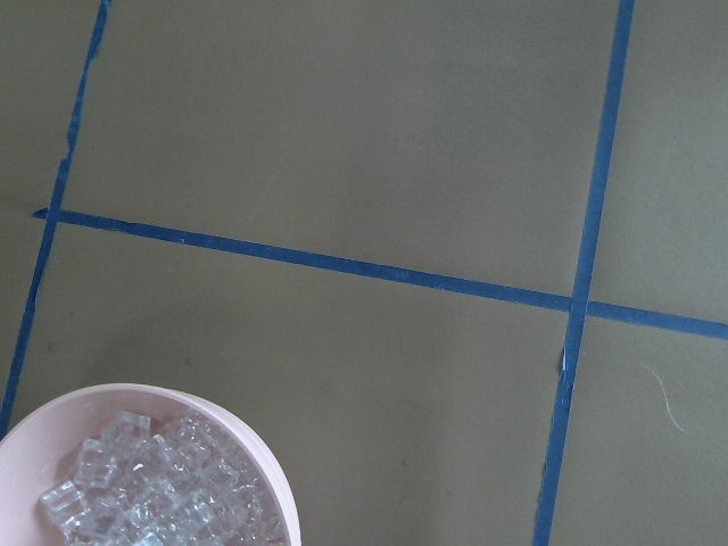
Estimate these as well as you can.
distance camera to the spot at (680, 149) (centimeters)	35.6
